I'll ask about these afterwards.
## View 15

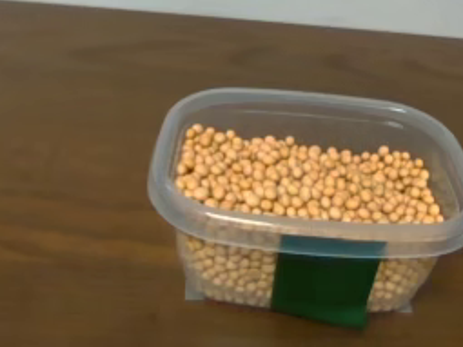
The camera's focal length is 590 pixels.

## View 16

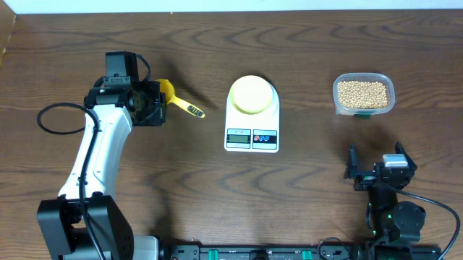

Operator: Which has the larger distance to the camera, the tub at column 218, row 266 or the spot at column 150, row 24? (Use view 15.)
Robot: spot at column 150, row 24
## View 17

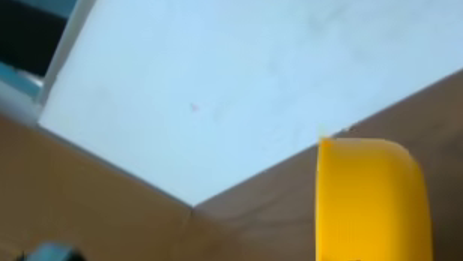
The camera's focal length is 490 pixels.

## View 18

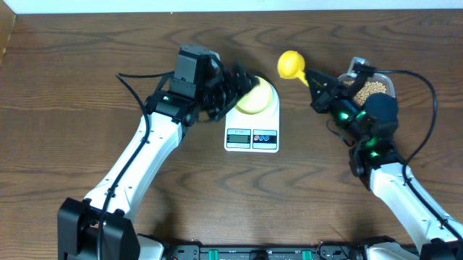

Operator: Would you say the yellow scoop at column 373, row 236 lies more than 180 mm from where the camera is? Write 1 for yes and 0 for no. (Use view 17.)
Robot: 0
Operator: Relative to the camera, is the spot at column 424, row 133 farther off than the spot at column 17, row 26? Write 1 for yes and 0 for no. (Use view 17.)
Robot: 0
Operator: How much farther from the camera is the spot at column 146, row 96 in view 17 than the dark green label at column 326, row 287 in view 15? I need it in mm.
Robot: 493
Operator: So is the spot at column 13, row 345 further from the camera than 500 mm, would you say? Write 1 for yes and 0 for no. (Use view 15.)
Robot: 0
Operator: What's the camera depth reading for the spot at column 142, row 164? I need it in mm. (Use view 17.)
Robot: 984
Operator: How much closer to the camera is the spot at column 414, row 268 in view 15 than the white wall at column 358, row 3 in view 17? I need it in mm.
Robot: 203
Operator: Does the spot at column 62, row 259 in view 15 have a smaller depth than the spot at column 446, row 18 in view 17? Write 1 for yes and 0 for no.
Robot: 1
